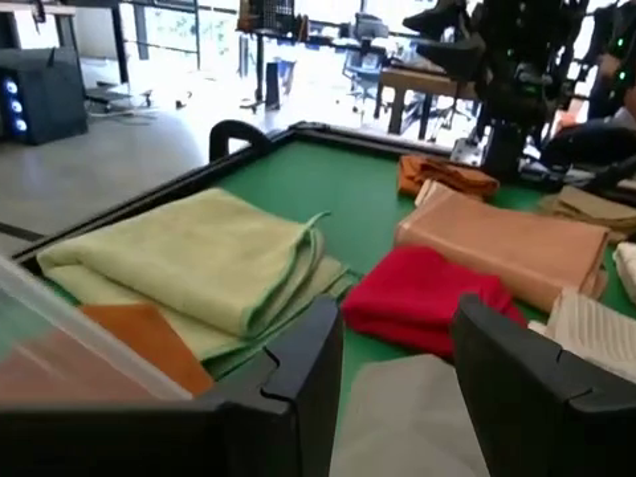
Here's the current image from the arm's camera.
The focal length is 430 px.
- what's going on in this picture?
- a black gripper is reaching over a green surface covered with folded cloths in different colours, with a bright room with desks and chairs in the background.
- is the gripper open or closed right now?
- it's open.
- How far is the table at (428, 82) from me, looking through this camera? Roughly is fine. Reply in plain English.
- It's about 83 inches away.
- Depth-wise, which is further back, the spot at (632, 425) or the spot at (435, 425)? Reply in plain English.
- The spot at (435, 425) is the farther one.
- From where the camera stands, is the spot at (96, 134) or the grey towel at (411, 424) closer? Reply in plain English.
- That's the grey towel at (411, 424).
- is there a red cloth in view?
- yes, there's a folded red cloth.
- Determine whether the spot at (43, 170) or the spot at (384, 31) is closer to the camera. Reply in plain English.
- The nearer one is the spot at (43, 170).
